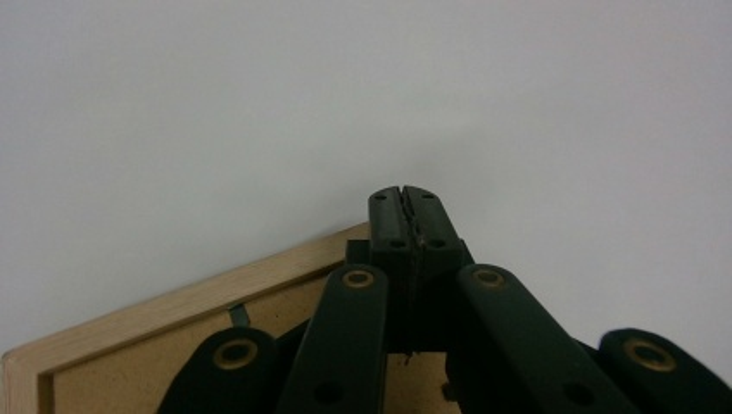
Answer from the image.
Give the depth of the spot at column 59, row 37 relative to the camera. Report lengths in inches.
Roughly 7.4 in from the viewpoint.

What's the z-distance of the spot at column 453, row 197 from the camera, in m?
0.148 m.

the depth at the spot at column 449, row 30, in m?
It's 0.186 m away.

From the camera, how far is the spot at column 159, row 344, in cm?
11.0 cm.

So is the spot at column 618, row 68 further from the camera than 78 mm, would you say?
Yes

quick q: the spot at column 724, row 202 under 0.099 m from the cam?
No

